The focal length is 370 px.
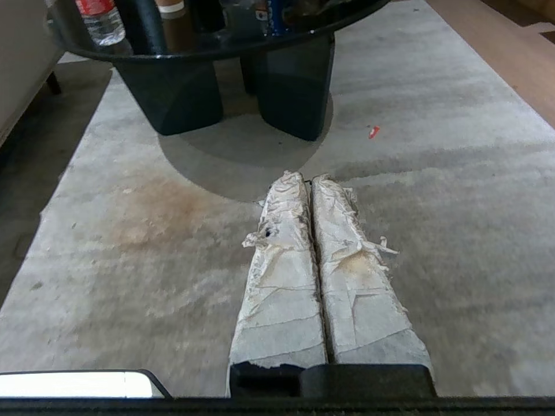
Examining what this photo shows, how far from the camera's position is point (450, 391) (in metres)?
0.641

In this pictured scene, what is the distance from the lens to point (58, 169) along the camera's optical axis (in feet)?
3.905

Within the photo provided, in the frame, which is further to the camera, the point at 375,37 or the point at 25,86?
the point at 375,37

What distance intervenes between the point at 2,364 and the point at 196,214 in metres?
0.515

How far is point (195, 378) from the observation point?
69.8 cm

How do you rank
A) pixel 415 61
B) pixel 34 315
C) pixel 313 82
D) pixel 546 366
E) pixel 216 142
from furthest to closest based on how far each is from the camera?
pixel 415 61 > pixel 216 142 > pixel 313 82 > pixel 34 315 > pixel 546 366

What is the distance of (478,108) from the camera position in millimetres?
1221

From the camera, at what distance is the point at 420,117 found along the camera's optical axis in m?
1.213

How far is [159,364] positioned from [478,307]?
64.1cm

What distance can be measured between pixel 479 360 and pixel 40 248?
103.7 centimetres

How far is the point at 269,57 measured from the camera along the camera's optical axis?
102.9 centimetres

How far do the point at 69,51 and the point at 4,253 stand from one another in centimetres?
56.7

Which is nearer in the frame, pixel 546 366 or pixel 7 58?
pixel 546 366

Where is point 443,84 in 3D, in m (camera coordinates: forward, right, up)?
(1.341, 0.598, 0.448)

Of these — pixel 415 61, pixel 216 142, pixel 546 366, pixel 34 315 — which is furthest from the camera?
pixel 415 61

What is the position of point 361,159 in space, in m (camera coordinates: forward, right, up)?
(1.091, 0.242, 0.142)

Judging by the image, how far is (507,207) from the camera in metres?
0.903

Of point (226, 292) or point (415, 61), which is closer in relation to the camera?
point (226, 292)

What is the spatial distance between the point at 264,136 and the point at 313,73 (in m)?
0.298

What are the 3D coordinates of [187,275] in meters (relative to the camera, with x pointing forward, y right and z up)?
(0.853, -0.208, -0.156)

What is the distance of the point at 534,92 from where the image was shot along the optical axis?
1.260m

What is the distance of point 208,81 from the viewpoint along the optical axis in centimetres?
114.6

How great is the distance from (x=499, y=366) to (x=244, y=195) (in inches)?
26.57
